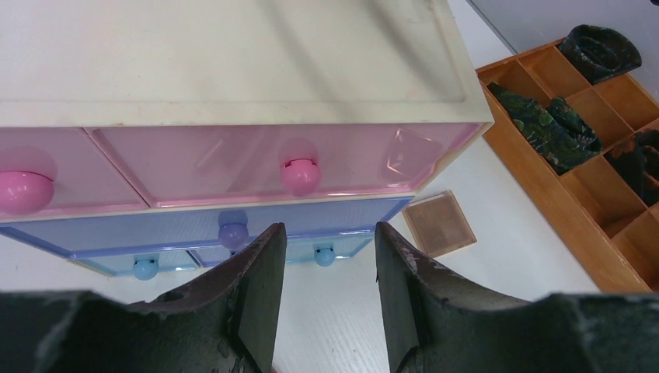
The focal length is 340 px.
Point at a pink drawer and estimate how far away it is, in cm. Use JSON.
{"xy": [211, 165], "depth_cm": 14.6}
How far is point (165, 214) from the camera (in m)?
0.183
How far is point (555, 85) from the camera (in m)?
0.508
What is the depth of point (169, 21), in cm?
13.0
